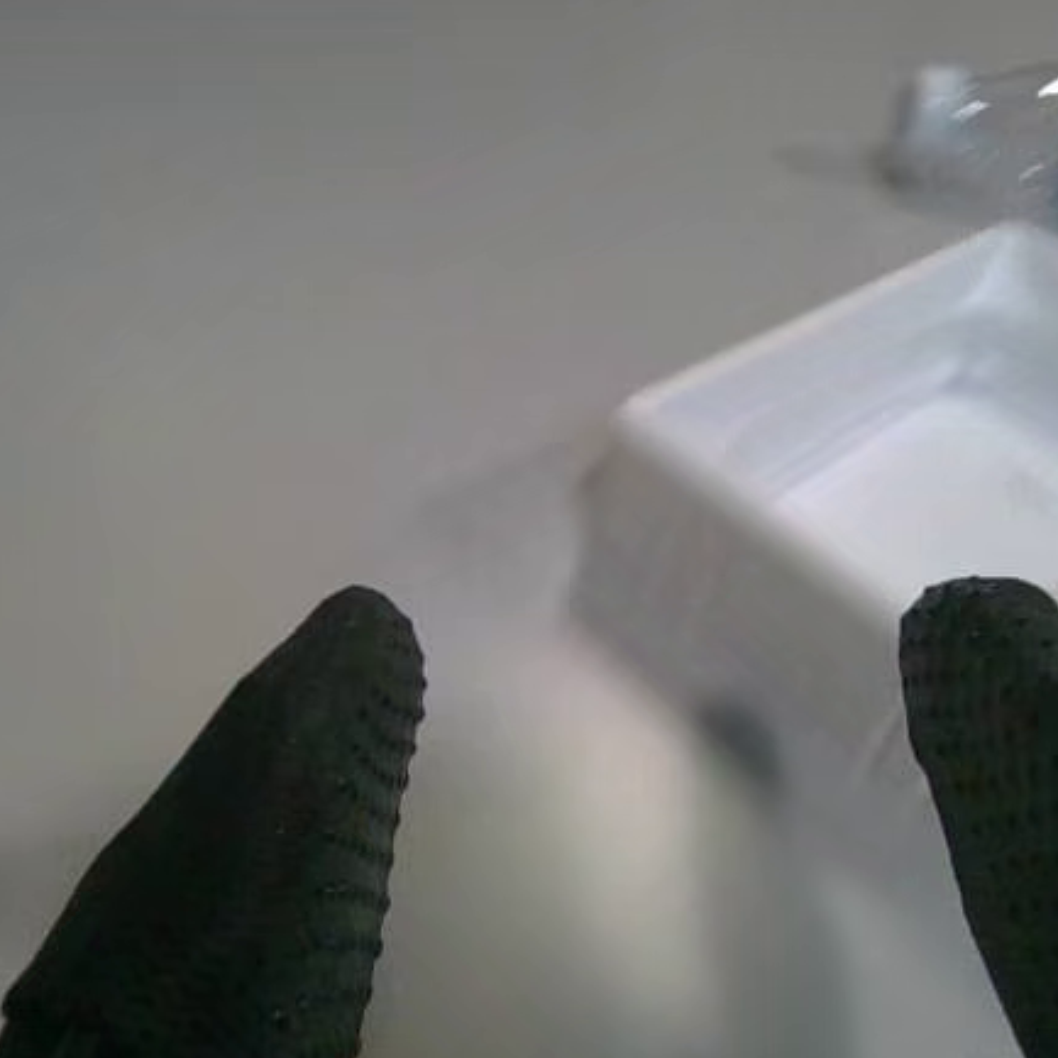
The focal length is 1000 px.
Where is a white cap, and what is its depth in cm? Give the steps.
Position in the image: (937, 94)
Edges: (897, 107), (950, 133)
Size in pixels = √((950 − 897)² + (133 − 107)²) = 59 px
Physical size ≈ 2.0 cm
Distance = focal length × physical size ÷ size in pixels = 1000 × 2.0 ÷ 59 = 33.9 cm
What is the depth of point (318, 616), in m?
0.090
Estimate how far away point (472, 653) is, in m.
0.177
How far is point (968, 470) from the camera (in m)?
0.230
